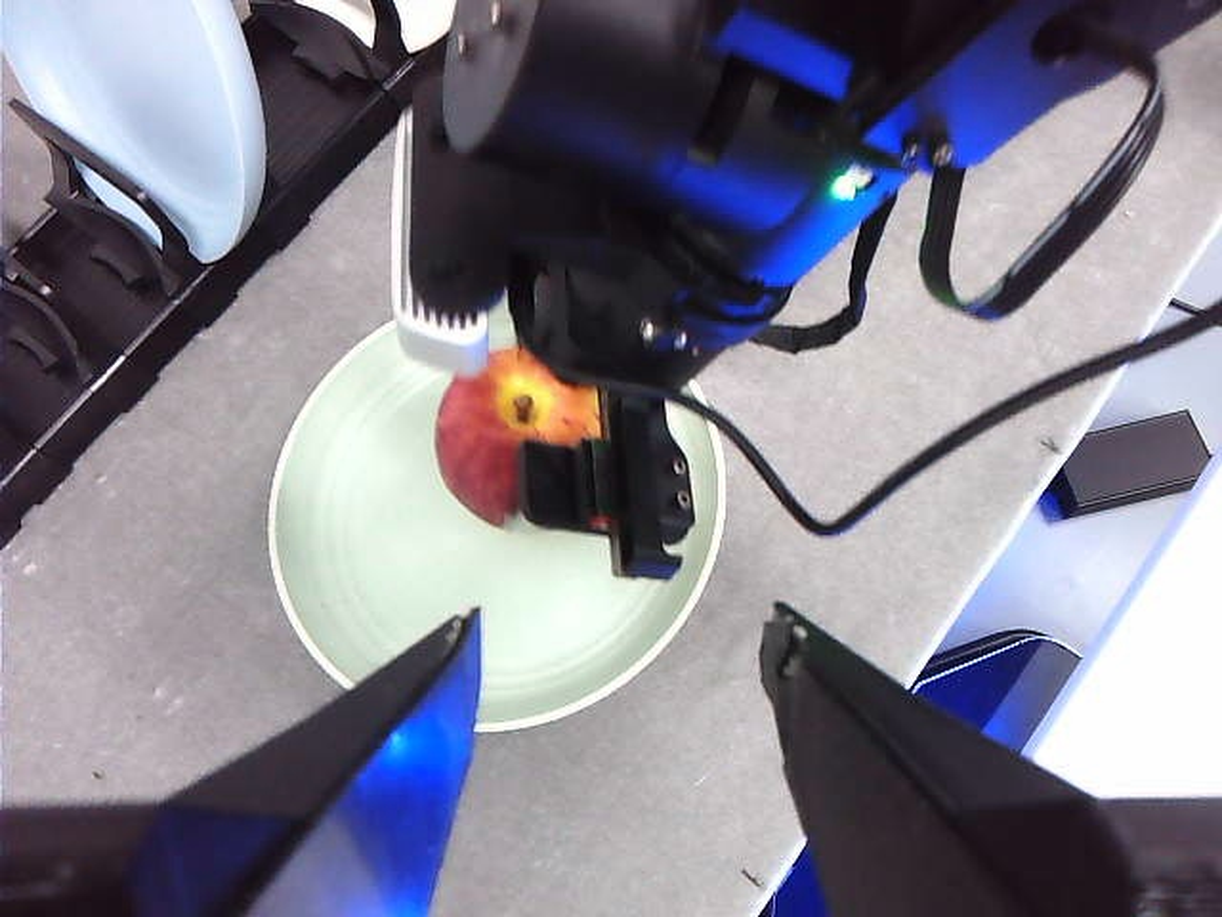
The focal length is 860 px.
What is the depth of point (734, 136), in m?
0.154
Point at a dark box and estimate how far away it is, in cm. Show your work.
Location: (1131, 465)
Edge pixels: (1111, 426), (1130, 504)
Size in the image = sqrt((1130 - 1111)^2 + (504 - 426)^2) = 80 px
Actual size ≈ 9.9 cm
Distance = focal length * actual size / size in the image = 860 * 9.9 / 80 = 106.4 cm
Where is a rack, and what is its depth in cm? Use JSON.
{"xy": [113, 325], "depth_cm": 43.9}
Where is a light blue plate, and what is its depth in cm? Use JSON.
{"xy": [161, 106], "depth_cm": 42.1}
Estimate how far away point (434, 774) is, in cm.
10.6
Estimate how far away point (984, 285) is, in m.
0.404
